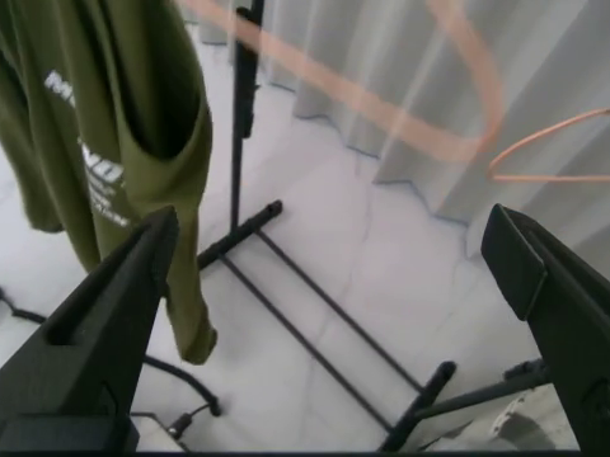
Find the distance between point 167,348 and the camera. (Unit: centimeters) The camera is 108 centimeters from point 167,348.
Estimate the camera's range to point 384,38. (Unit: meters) Estimated at 1.21 meters.
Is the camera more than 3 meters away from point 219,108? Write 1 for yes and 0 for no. 0
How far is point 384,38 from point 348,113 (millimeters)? roughly 327 millimeters
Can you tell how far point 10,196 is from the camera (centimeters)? Close to 122 centimeters.
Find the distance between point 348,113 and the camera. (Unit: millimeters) Close to 1493 millimeters.
